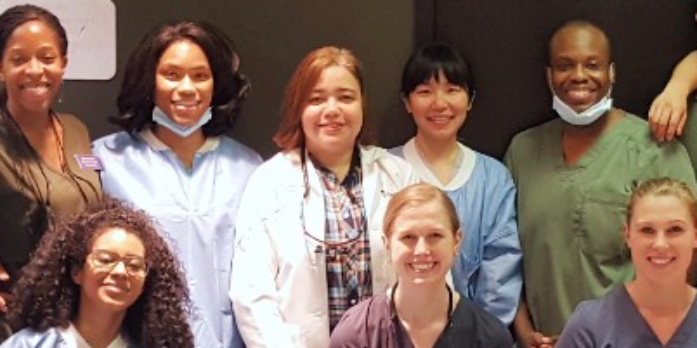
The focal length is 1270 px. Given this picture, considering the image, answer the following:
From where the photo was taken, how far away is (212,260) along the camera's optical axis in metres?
3.28

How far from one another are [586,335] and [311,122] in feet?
3.05

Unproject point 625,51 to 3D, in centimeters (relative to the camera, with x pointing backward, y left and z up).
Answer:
(-357, -79, 35)

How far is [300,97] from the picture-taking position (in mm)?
3244

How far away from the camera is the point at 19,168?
11.1ft

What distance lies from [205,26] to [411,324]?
110 cm

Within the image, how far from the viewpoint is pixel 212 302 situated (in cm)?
328

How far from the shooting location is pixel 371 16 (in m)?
3.67

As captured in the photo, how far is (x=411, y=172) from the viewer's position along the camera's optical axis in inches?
130

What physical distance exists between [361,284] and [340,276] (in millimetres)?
57

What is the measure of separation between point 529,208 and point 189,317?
3.00ft

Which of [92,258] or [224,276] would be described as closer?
[92,258]

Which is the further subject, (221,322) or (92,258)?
(221,322)

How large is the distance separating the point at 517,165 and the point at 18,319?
4.41 feet

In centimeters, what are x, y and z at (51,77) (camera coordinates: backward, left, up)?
(-342, 78, 26)

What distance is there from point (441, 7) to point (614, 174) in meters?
0.75

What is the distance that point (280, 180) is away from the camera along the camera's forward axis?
3232 mm

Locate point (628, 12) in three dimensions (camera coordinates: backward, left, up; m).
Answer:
(-3.56, -0.80, 0.46)

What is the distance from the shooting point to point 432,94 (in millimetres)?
3292

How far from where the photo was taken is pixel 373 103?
12.1 feet

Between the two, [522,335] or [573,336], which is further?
[522,335]
